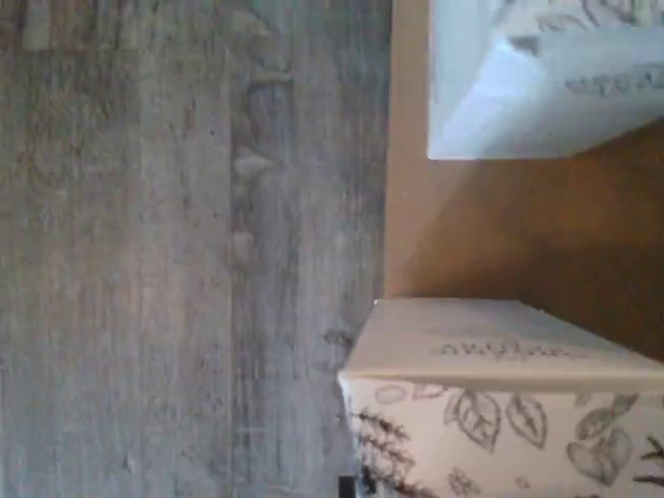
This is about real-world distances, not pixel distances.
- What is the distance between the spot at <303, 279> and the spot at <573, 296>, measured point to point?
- 6.1 inches.
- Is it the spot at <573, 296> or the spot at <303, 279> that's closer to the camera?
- The spot at <573, 296>.
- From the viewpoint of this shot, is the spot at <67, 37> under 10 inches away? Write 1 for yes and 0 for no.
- 0
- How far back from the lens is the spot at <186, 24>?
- 14.6 inches.
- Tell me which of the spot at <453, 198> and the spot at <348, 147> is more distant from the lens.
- The spot at <348, 147>.
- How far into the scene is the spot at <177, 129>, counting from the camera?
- 14.7 inches.
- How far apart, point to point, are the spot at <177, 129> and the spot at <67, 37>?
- 3.3 inches.
